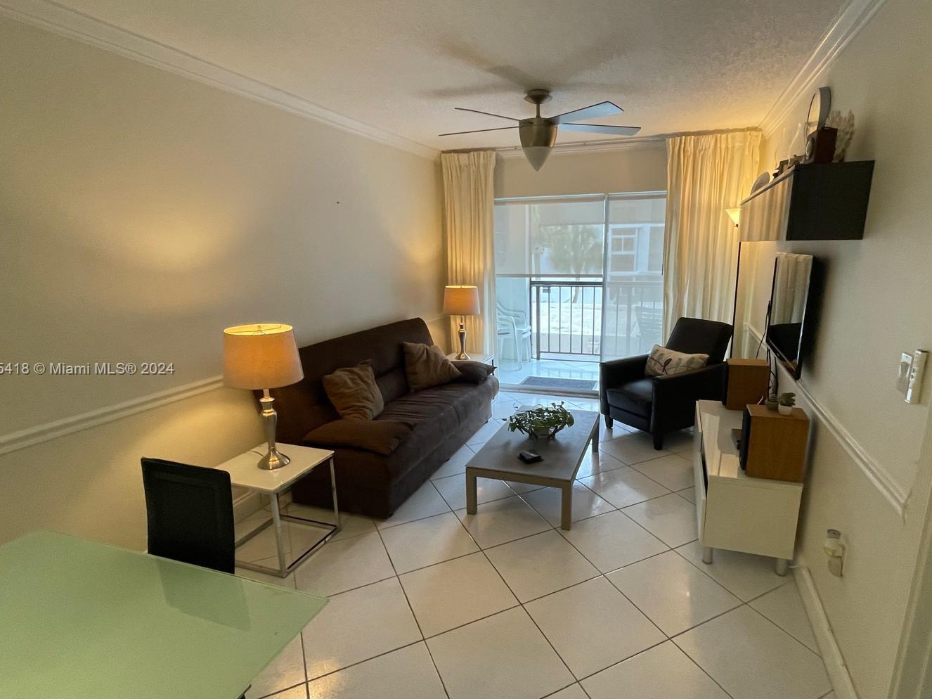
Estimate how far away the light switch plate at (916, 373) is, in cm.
131.7
